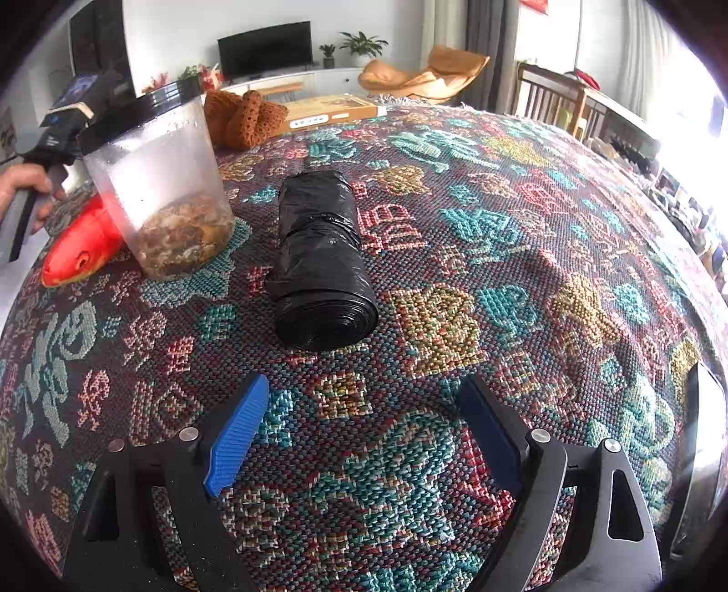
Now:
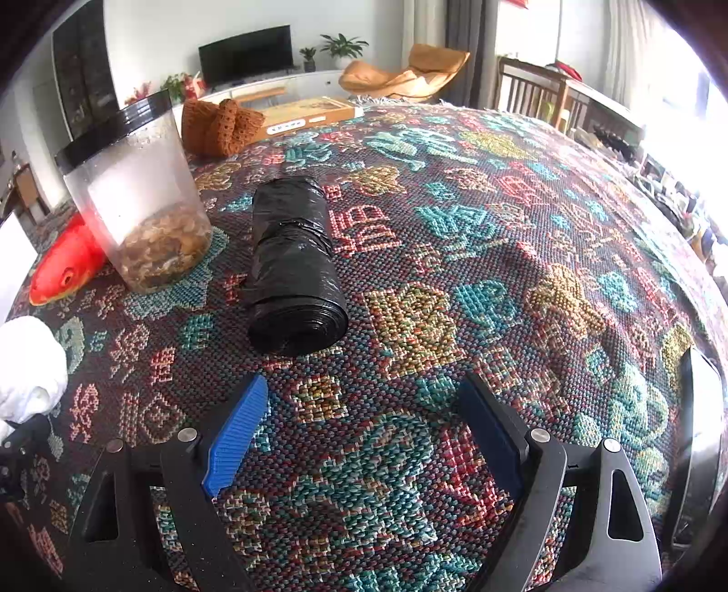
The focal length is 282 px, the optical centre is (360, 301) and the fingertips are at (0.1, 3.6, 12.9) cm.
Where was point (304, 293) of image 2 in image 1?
[335, 288]
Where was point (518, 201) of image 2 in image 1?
[539, 208]
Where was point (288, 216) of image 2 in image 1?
[317, 211]
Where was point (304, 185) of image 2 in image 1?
[333, 180]
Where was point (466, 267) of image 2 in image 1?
[490, 272]
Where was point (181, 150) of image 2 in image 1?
[208, 137]
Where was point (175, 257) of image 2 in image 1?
[196, 246]
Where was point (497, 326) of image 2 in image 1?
[519, 331]
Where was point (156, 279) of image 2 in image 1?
[175, 267]
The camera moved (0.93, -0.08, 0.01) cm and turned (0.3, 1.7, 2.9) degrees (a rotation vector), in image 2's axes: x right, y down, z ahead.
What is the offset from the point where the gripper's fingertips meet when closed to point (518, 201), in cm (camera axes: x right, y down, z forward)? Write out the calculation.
Same point in image 1: (539, 208)
Lens distortion: too large to triangulate
Estimated depth ≈ 21.8 cm
Right of the camera ≈ 14.6 cm
Down from the camera ≈ -9.3 cm
From the fingertips = (right, down, depth) - fingertips = (14.6, -9.3, 21.8) - (0.1, 3.6, 12.9) = (14.5, -12.9, 8.9) cm
Between the fingers? no
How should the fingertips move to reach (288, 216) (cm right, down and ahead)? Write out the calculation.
Same point in image 1: (317, 211)
Lens distortion: too large to triangulate
Estimated depth ≈ 13.7 cm
Right of the camera ≈ -3.7 cm
Down from the camera ≈ -4.3 cm
From the fingertips = (right, down, depth) - fingertips = (-3.7, -4.3, 13.7) - (0.1, 3.6, 12.9) = (-3.8, -7.9, 0.8) cm
Between the fingers? no
